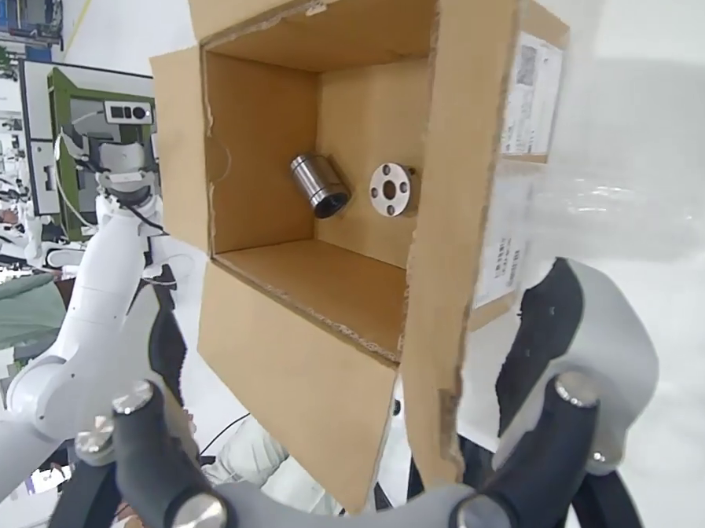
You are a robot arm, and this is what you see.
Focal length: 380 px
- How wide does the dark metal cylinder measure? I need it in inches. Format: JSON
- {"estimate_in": 1.9}
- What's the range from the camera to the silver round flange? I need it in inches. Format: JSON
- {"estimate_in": 15.9}
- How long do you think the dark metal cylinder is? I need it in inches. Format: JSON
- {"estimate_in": 3.2}
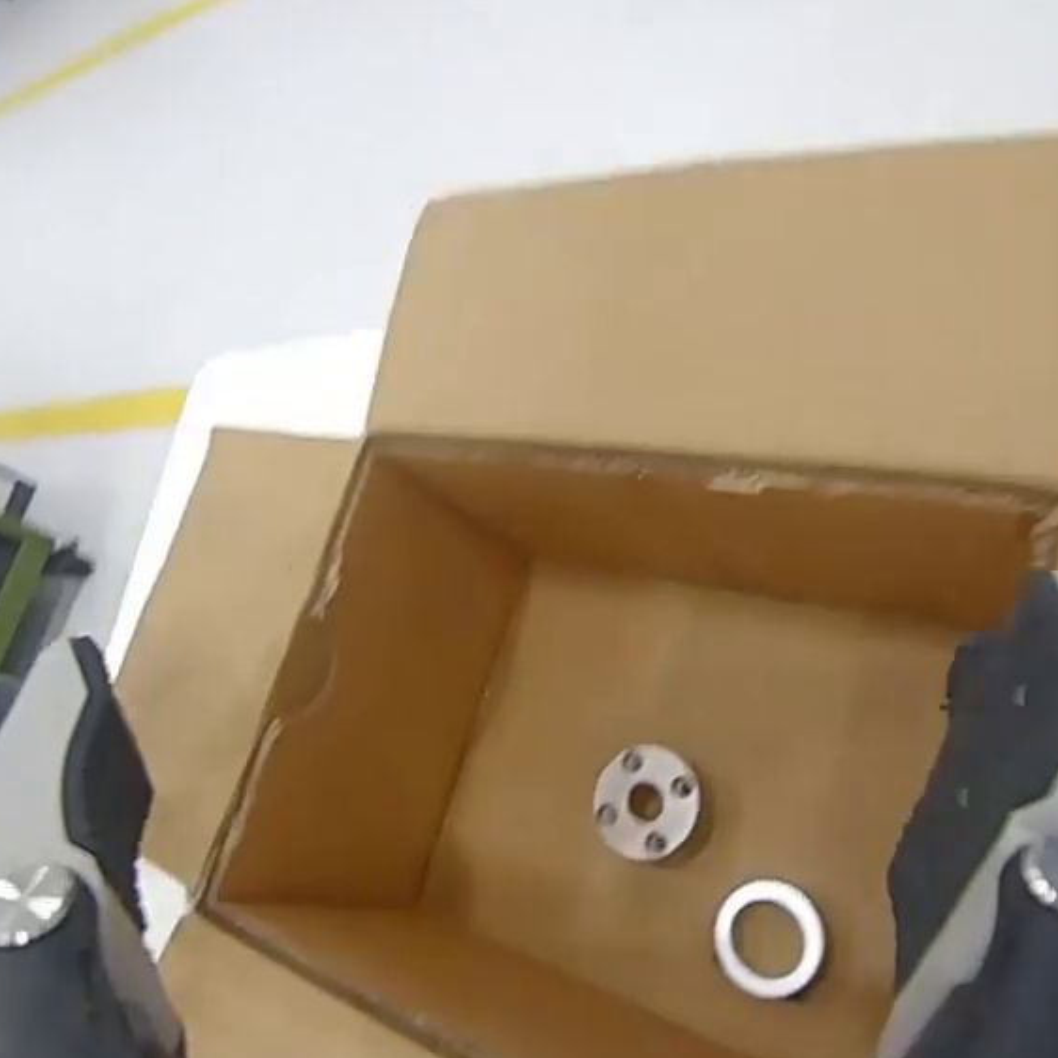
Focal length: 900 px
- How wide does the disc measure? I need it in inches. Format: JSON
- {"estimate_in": 2.2}
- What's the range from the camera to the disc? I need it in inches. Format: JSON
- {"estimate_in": 18.1}
